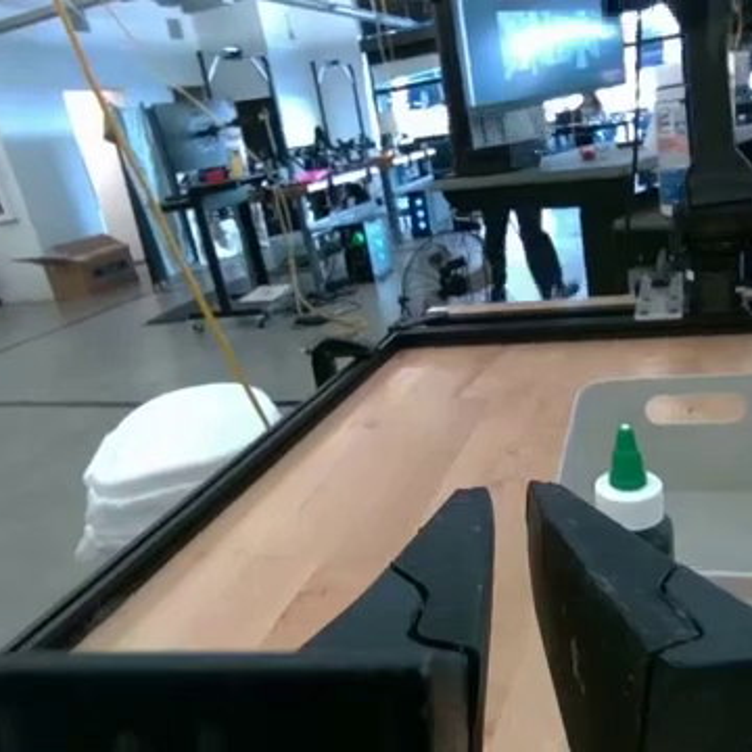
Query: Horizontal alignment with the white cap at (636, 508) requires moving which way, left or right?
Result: Right.
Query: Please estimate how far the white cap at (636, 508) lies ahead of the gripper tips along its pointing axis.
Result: 139 mm.
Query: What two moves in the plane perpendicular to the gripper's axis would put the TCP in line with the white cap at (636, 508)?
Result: Right: 67 mm, down: 82 mm.
